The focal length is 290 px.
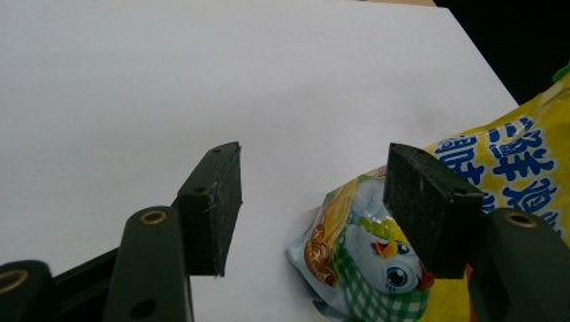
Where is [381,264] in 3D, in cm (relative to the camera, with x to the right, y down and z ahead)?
(5.0, 5.5, 15.3)

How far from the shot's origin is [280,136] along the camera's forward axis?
0.844ft

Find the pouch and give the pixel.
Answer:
[416, 267]

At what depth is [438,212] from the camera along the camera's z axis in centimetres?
7.5

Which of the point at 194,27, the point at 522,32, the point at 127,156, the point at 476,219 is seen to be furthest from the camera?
the point at 522,32

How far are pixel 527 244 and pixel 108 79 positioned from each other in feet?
0.81

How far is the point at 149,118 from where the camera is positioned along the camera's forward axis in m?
0.21

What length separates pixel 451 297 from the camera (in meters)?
0.13

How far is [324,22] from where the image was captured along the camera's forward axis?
0.36 m

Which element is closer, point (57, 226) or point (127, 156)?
point (57, 226)

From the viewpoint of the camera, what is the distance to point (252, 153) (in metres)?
0.24

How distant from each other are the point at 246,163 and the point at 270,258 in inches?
2.93

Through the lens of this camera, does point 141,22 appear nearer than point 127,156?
No

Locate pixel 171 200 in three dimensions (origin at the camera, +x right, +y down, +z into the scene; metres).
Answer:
(-0.075, 0.026, 0.193)

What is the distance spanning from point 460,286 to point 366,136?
7.81 inches

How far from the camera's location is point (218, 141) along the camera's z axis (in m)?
0.23

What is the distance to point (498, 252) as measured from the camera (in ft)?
0.20

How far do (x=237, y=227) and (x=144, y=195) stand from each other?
0.212 ft
